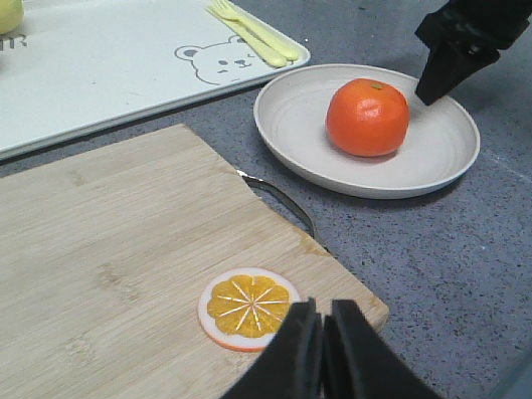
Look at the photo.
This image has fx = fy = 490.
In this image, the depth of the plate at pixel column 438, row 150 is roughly 459 millimetres.
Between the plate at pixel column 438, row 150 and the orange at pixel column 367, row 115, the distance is 95 millimetres.
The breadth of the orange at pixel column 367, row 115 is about 70 millimetres.
